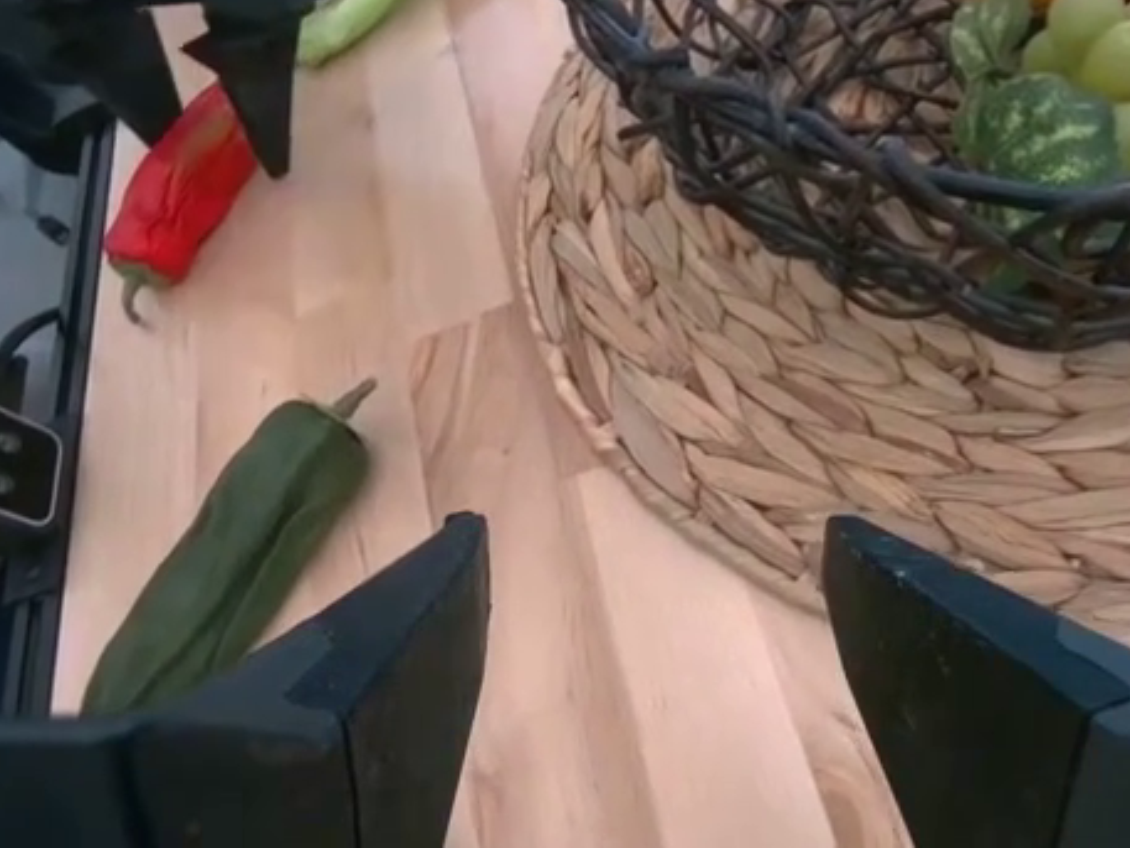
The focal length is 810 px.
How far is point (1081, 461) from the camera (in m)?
0.214
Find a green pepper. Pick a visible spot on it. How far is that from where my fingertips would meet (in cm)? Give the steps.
Where the fingertips would meet: at (671, 545), depth ≈ 10.9 cm
Green pepper: at (231, 564), depth ≈ 25.6 cm
Forward = object depth - fingertip depth = 25.6 - 10.9 = 14.7 cm
Right of the fingertips ≈ -12.6 cm
Down from the fingertips ≈ 3.2 cm
Straight-line distance = sqrt(forward^2 + right^2 + down^2) = sqrt(14.7^2 + (-12.6)^2 + 3.2^2) = 19.6 cm
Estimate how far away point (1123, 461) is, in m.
0.211
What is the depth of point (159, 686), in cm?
25.2
